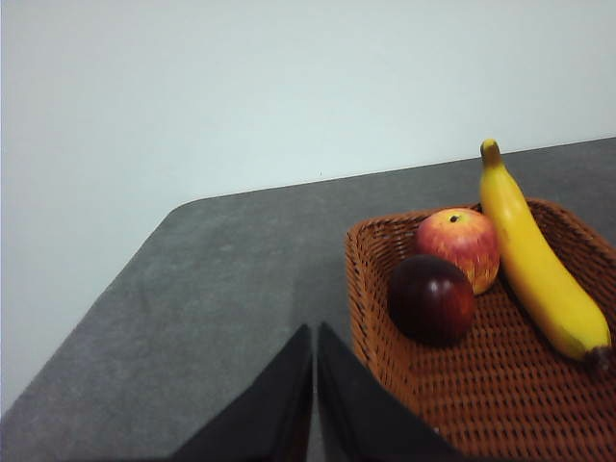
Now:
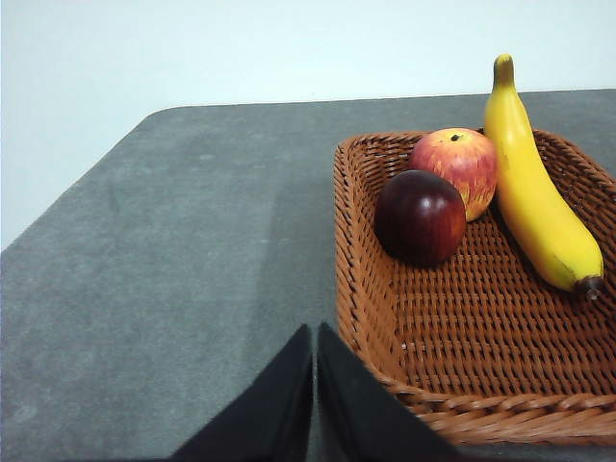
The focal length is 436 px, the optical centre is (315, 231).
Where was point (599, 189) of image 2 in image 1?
[597, 255]
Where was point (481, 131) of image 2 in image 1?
[479, 207]
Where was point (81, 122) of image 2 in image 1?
[110, 222]
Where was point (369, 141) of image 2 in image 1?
[375, 225]
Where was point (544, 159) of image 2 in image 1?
[543, 226]
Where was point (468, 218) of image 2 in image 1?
[477, 292]
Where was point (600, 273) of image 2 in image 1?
[607, 342]
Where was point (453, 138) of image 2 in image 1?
[452, 219]
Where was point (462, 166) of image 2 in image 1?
[464, 245]
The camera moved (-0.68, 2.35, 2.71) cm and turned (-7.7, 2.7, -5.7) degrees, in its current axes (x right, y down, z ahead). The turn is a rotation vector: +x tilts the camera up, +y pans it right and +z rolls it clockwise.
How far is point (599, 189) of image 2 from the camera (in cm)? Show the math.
Match in image 1: (597, 255)
Lens distortion: small
With the camera's turn undone = (597, 255) rotated by (7.7, -2.7, 5.7) degrees = (567, 223)
Shift in y = 223 - 189 = 34 px
Pixels from centre = 223 - 231 = -8 px
Depth = (focal length · move down - pixels from centre · move ahead) / shift = (436 · 2.35 - (-8) · 2.71) / 34 = (1024.6 - (-21.68)) / 34 = 1046.28 / 34 = 30.8 cm
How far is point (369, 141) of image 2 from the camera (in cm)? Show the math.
Match in image 1: (375, 225)
Lens distortion: small
With the camera's turn undone = (375, 225) rotated by (7.7, -2.7, 5.7) degrees = (358, 171)
Shift in y = 171 - 141 = 30 px
Pixels from centre = 171 - 231 = -60 px
Depth = (focal length · move down - pixels from centre · move ahead) / shift = (436 · 2.35 - (-60) · 2.71) / 30 = (1024.6 - (-162.6)) / 30 = 1187.2 / 30 = 39.6 cm
